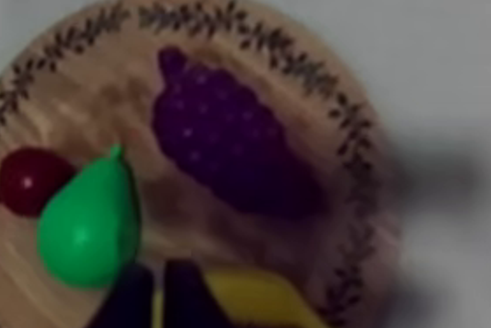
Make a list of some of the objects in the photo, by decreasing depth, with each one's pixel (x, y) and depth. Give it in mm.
1. green toy pear: [90, 228]; 384 mm
2. purple toy grapes: [213, 127]; 378 mm

